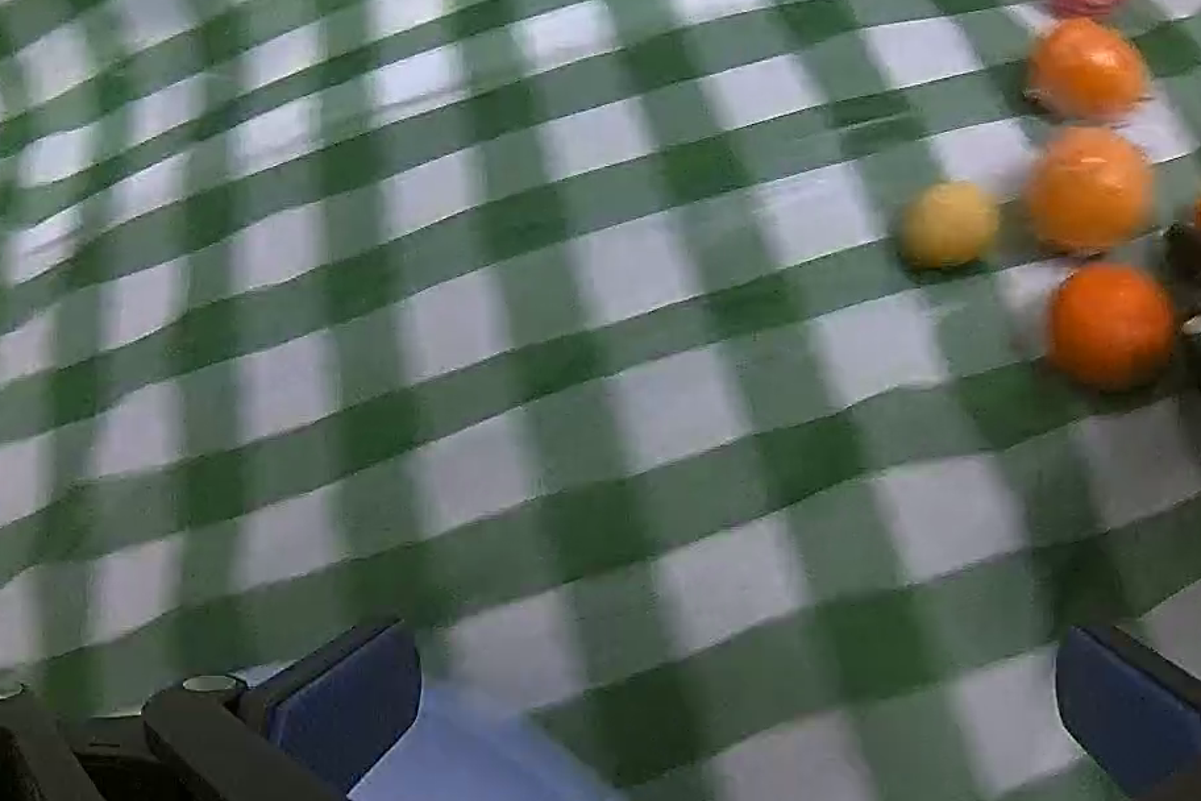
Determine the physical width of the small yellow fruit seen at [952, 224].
3.0 cm

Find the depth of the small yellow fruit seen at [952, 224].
28.8 cm

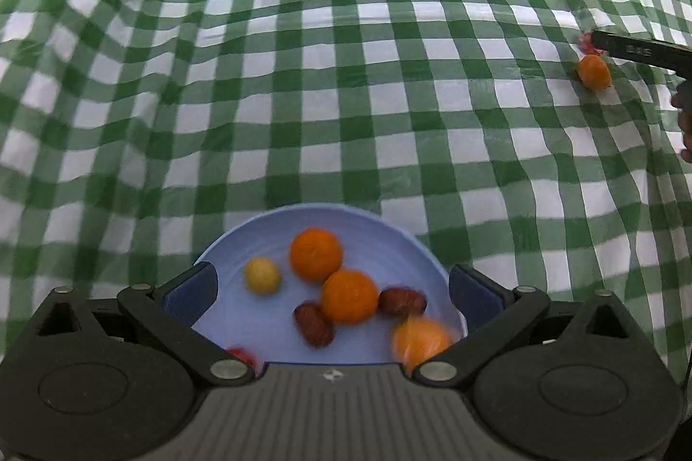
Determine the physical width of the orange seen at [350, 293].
3.6 cm

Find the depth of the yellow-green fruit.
23.3 cm

